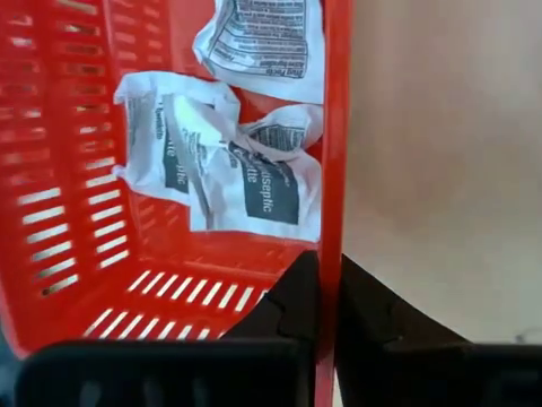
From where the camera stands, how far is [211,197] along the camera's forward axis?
0.516ft

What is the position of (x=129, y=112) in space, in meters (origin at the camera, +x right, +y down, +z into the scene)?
(-0.063, -0.040, 0.166)

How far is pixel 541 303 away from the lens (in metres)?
0.12

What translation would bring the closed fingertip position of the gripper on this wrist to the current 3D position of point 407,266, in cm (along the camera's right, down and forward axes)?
(4.2, 0.6, 4.2)

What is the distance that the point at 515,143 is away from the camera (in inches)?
4.60

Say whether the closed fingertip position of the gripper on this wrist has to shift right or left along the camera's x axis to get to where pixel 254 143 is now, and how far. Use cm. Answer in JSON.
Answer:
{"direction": "left", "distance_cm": 2.2}

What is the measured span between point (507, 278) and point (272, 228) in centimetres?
9.1

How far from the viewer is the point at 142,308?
16.0 centimetres

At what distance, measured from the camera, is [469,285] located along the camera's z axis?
0.14 m

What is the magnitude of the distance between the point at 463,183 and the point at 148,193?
0.13 metres

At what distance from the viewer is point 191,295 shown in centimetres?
16.5

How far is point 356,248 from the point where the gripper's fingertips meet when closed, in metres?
0.06

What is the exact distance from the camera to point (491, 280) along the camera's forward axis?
0.13 metres

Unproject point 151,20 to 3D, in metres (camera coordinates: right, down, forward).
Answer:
(-0.052, -0.080, 0.163)

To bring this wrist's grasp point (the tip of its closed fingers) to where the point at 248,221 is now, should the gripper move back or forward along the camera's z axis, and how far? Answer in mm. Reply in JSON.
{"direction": "forward", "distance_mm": 48}

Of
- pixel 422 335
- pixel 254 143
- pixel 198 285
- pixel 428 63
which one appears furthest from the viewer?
pixel 198 285

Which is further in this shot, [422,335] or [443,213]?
[443,213]

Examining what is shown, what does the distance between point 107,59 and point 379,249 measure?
0.15m

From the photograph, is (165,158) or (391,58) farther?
(165,158)

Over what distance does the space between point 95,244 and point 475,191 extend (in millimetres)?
159

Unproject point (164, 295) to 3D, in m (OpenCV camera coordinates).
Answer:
(-0.048, 0.041, 0.166)

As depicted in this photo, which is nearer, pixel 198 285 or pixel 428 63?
pixel 428 63

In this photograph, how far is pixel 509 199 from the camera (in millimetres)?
122

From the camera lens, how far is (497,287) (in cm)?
13.1

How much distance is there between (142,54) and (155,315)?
0.12m

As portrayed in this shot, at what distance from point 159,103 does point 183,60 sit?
0.070 ft

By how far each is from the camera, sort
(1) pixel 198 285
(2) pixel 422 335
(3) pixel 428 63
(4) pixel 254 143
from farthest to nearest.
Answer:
1. (1) pixel 198 285
2. (4) pixel 254 143
3. (3) pixel 428 63
4. (2) pixel 422 335
